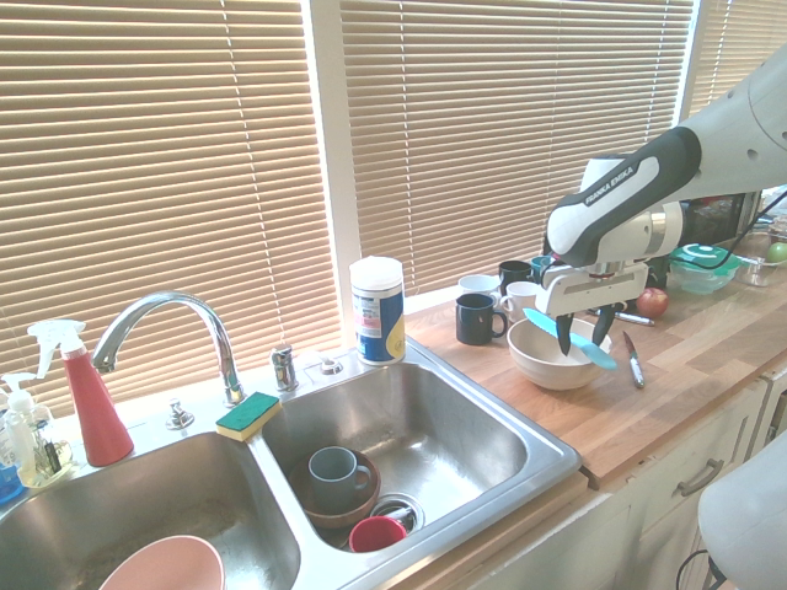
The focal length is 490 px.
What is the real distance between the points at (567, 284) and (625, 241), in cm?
16.0
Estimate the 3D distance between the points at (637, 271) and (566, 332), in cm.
15.4
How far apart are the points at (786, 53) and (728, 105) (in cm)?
5.8
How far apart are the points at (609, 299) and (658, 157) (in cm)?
37.5
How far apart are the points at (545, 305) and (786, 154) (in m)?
0.406
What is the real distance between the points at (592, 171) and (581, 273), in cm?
16.2
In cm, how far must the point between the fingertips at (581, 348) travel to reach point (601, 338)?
4.0
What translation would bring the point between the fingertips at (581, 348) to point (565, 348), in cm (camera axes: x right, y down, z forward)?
-3.9, -0.3, -2.8
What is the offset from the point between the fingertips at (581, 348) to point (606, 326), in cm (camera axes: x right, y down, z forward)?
3.8, -4.2, -2.1
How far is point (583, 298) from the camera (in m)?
0.812
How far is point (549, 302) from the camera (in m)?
0.793
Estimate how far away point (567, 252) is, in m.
0.649
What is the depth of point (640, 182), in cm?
52.5
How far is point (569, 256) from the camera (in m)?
0.650
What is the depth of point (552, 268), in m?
0.780
